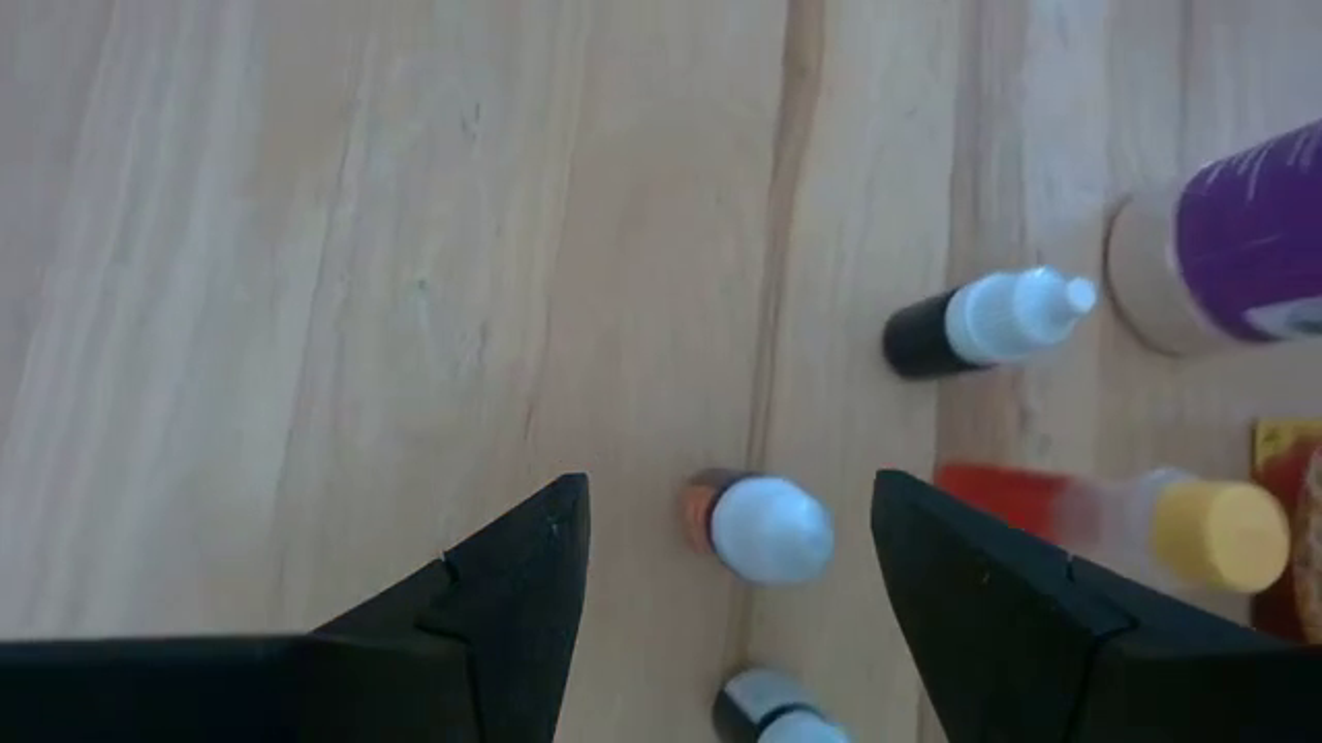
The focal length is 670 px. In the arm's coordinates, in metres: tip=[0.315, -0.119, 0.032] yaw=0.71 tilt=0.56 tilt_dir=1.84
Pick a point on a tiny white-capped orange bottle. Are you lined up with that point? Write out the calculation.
Tiny white-capped orange bottle: at (765, 529)
Where the gripper would land: (697, 492)
Gap right in the picture ≈ 0.005 m
Gap up in the picture ≈ -0.005 m
Picture right, in the arm's axes = (cos(yaw), sin(yaw)) = (cos(0.71), sin(0.71)) = (0.758, 0.652)
Picture up, in the arm's axes = (-sin(yaw), cos(yaw)) = (-0.652, 0.758)
Move = gap right · picture right + gap up · picture up = 0.005 · (0.758, 0.652) + (-0.005) · (-0.652, 0.758) = (0.007, -0.001) m
New position = tip + move = (0.315, -0.119) + (0.007, -0.001) = (0.322, -0.120) m
Distance to move = √(0.007² + (-0.001)²) = 0.007 m
Lined up (within 0.02 m)? 0.007 < 0.02, so yes
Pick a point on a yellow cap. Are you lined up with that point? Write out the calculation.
Yellow cap: at (1157, 523)
Where the gripper would land: (697, 492)
Gap right in the picture ≈ 0.063 m
Gap up in the picture ≈ -0.004 m
Picture right, in the arm's axes = (cos(yaw), sin(yaw)) = (cos(0.71), sin(0.71)) = (0.758, 0.652)
Picture up, in the arm's axes = (-sin(yaw), cos(yaw)) = (-0.652, 0.758)
Move = gap right · picture right + gap up · picture up = 0.063 · (0.758, 0.652) + (-0.004) · (-0.652, 0.758) = (0.050, 0.038) m
New position = tip + move = (0.315, -0.119) + (0.050, 0.038) = (0.365, -0.081) m
Distance to move = √(0.050² + 0.038²) = 0.063 m
Lined up (within 0.02 m)? 0.063 ≥ 0.02, so no
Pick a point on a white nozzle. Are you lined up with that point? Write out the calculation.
White nozzle: at (988, 327)
Where the gripper would land: (697, 492)
Gap right in the picture ≈ 0.054 m
Gap up in the picture ≈ 0.032 m
Picture right, in the arm's axes = (cos(yaw), sin(yaw)) = (cos(0.71), sin(0.71)) = (0.758, 0.652)
Picture up, in the arm's axes = (-sin(yaw), cos(yaw)) = (-0.652, 0.758)
Move = gap right · picture right + gap up · picture up = 0.054 · (0.758, 0.652) + 0.032 · (-0.652, 0.758) = (0.020, 0.059) m
New position = tip + move = (0.315, -0.119) + (0.020, 0.059) = (0.335, -0.060) m
Distance to move = √(0.020² + 0.059²) = 0.062 m
Lined up (within 0.02 m)? 0.062 ≥ 0.02, so no
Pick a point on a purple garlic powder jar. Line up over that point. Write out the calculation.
Purple garlic powder jar: at (1219, 261)
Where the gripper would land: (697, 492)
Gap right in the picture ≈ 0.117 m
Gap up in the picture ≈ 0.051 m
Picture right, in the arm's axes = (cos(yaw), sin(yaw)) = (cos(0.71), sin(0.71)) = (0.758, 0.652)
Picture up, in the arm's axes = (-sin(yaw), cos(yaw)) = (-0.652, 0.758)
Move = gap right · picture right + gap up · picture up = 0.117 · (0.758, 0.652) + 0.051 · (-0.652, 0.758) = (0.055, 0.115) m
New position = tip + move = (0.315, -0.119) + (0.055, 0.115) = (0.370, -0.004) m
Distance to move = √(0.055² + 0.115²) = 0.127 m
Lined up before the move (within 0.02 m)? 0.127 ≥ 0.02, so no
